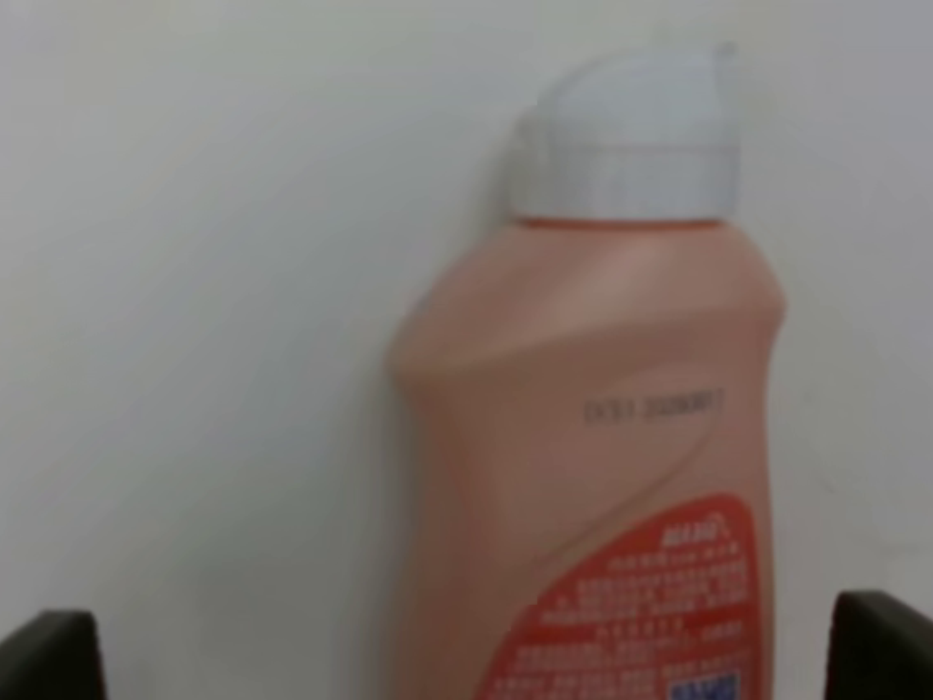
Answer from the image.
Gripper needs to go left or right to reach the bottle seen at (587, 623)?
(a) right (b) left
(a) right
